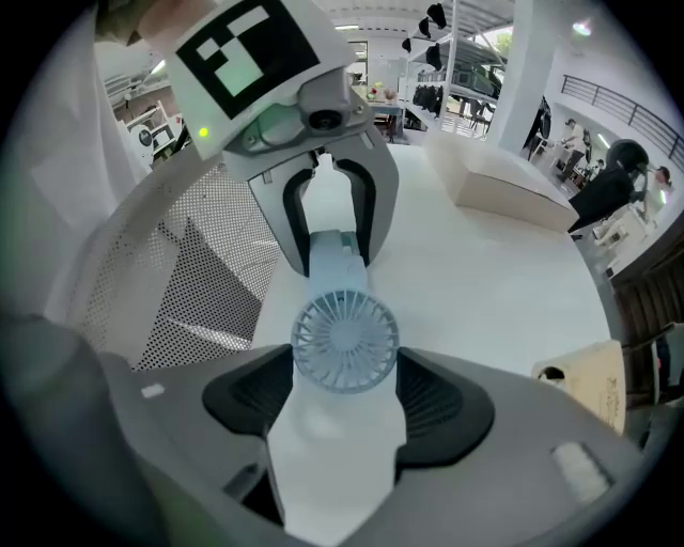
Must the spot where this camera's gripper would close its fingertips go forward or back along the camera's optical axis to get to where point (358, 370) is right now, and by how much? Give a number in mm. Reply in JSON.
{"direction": "back", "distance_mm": 22}

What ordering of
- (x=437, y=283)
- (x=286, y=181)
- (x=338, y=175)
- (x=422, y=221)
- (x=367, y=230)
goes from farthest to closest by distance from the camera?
(x=338, y=175) → (x=422, y=221) → (x=437, y=283) → (x=367, y=230) → (x=286, y=181)

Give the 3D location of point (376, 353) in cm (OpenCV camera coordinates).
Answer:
(1.8, 5.0, 8.6)

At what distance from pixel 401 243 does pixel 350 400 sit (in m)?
0.169

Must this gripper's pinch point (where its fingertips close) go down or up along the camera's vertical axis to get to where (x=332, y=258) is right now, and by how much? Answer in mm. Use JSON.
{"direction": "up", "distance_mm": 61}

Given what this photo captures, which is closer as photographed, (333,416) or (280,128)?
(280,128)

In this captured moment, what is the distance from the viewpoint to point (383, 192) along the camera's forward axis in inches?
4.40

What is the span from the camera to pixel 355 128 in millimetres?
81

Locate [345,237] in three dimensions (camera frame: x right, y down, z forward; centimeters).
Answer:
(0.0, -2.8, 14.6)

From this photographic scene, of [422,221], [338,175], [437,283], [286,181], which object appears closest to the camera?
[286,181]

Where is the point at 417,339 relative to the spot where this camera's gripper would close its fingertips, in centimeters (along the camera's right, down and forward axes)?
(7.1, 1.1, 2.3)

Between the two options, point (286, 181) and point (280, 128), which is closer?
point (280, 128)

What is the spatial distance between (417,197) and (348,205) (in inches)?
4.46

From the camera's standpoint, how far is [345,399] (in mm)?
106

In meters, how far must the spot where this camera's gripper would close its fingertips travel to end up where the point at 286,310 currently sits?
0.061

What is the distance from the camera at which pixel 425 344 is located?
0.414ft

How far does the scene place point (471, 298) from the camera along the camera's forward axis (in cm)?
14.2

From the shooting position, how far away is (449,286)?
152mm

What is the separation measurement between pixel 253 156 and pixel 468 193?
0.269 meters

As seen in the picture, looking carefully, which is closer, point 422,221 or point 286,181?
point 286,181

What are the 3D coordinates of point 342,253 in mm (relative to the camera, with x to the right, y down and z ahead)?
(-2, -12, 136)

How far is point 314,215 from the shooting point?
0.213 metres

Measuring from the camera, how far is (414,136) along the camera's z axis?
2.190 metres

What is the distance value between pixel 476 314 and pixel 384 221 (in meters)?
0.132

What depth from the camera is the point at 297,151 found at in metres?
0.085

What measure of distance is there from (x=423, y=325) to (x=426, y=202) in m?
0.186

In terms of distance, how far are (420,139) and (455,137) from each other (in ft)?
9.188
